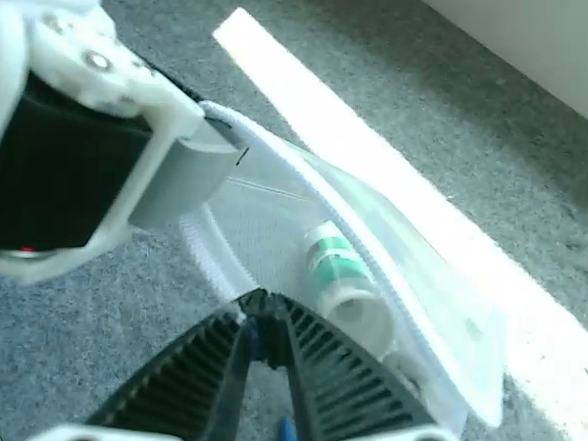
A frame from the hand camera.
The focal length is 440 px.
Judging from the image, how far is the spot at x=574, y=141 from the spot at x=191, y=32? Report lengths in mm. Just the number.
364

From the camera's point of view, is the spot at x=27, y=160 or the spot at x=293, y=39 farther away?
spot at x=293, y=39

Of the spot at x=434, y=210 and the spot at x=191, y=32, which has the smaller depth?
spot at x=434, y=210

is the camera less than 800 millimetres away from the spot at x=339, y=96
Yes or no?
yes

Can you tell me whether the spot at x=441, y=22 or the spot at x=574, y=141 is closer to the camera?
spot at x=574, y=141

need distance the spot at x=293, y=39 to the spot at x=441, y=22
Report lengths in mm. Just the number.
168

